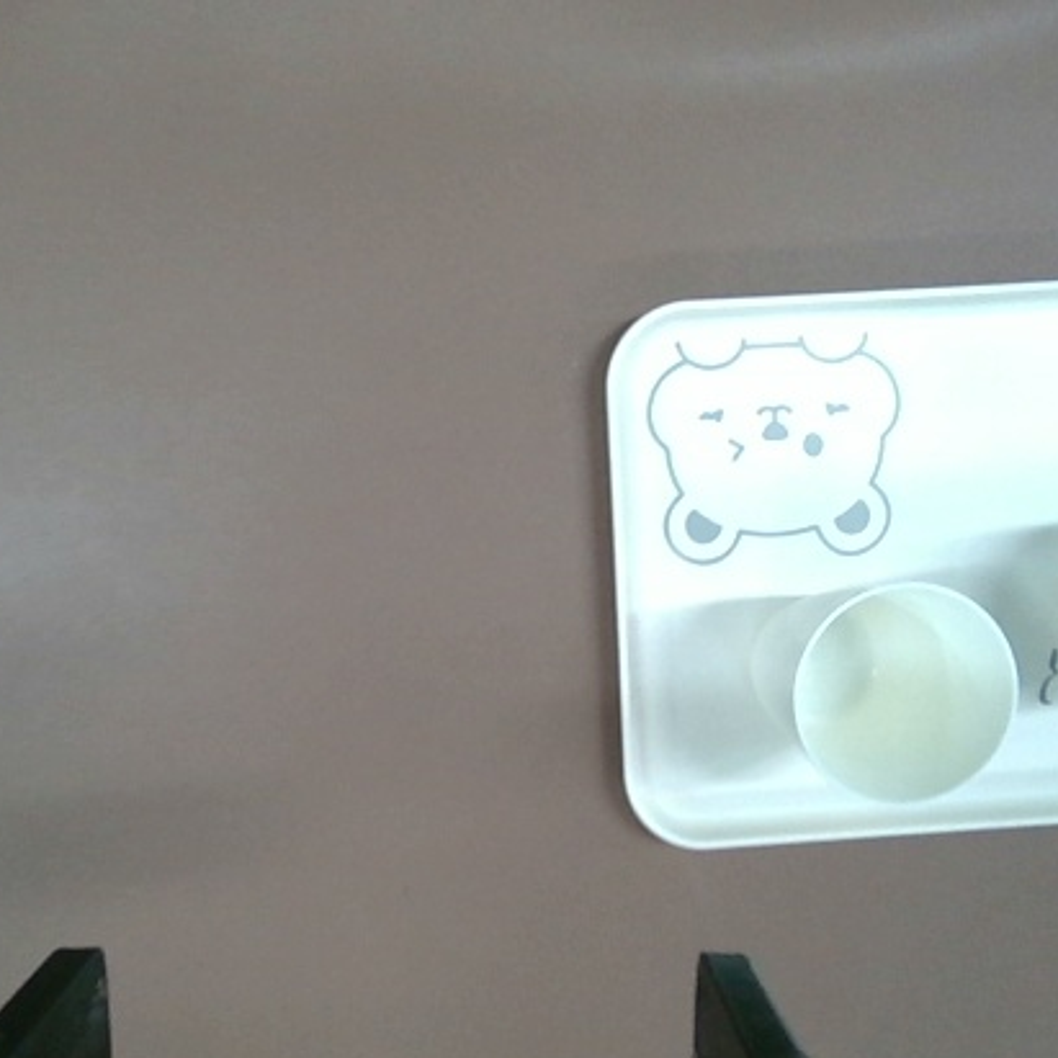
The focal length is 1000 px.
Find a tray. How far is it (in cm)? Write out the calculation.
Pixel: (966, 426)
Edges: (938, 290), (968, 827)
Span in pixels = √((968 - 938)² + (827 - 290)²) = 538 px
Real span ≈ 22.3 cm
Distance from the camera = focal length × real span / span in pixels = 1000 × 22.3 / 538 = 41.4 cm
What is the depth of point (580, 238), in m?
0.399
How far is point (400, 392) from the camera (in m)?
0.405
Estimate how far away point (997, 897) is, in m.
0.428
